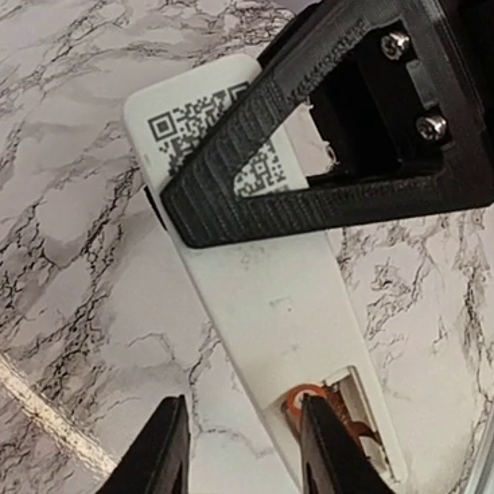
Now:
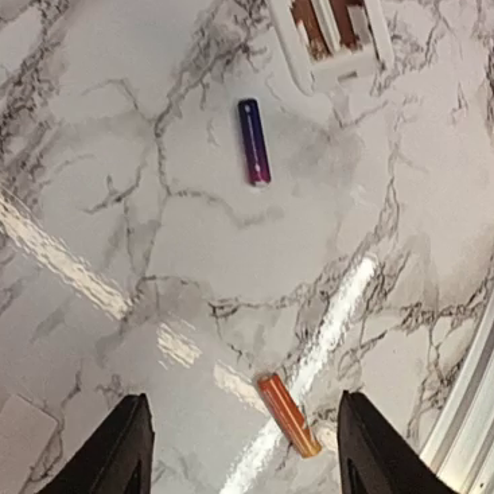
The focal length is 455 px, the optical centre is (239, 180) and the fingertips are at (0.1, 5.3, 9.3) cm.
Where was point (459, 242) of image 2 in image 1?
[437, 455]
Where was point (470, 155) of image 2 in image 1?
[448, 379]
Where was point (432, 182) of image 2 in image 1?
[415, 408]
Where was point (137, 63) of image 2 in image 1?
[174, 320]
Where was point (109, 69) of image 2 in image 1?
[151, 323]
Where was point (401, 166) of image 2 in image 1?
[389, 397]
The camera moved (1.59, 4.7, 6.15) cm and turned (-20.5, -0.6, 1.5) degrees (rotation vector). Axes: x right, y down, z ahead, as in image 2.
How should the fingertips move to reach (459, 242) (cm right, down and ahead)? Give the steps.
Same point in image 1: (437, 455)
Lens distortion: too large to triangulate
Estimated depth ≈ 23.5 cm
Right of the camera ≈ 12.4 cm
Down from the camera ≈ 3.5 cm
From the fingertips = (right, down, depth) − fingertips = (12.4, 3.5, 23.5) − (0.1, 5.3, 9.3) = (12.3, -1.8, 14.2) cm
Would the fingertips close on that exact spot? no
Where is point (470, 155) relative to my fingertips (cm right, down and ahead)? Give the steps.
Same point in image 1: (448, 379)
Lens distortion: too large to triangulate
Estimated depth ≈ 25.6 cm
Right of the camera ≈ 14.2 cm
Down from the camera ≈ -1.6 cm
From the fingertips = (right, down, depth) − fingertips = (14.2, -1.6, 25.6) − (0.1, 5.3, 9.3) = (14.1, -6.9, 16.3) cm
Would the fingertips close on that exact spot? no
